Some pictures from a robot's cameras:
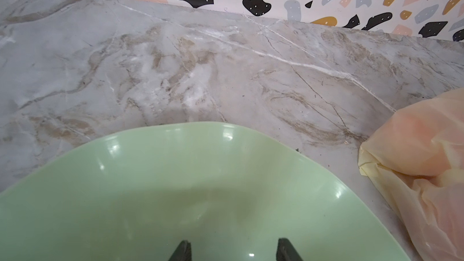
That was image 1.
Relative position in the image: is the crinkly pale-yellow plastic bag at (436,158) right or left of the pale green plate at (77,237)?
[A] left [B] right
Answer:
[B]
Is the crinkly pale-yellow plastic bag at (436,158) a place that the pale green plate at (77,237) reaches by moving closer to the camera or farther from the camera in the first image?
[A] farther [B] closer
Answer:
[A]
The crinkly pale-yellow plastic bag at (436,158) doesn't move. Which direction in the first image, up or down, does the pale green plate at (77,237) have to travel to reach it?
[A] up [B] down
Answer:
[A]
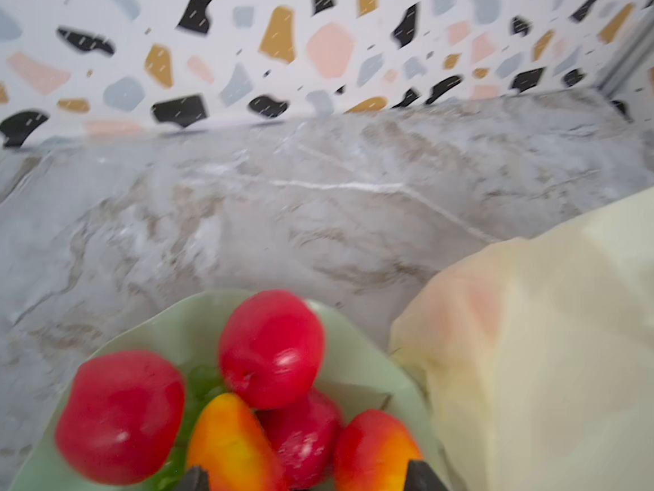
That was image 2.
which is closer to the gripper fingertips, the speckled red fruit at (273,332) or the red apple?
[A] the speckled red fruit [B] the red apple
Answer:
[A]
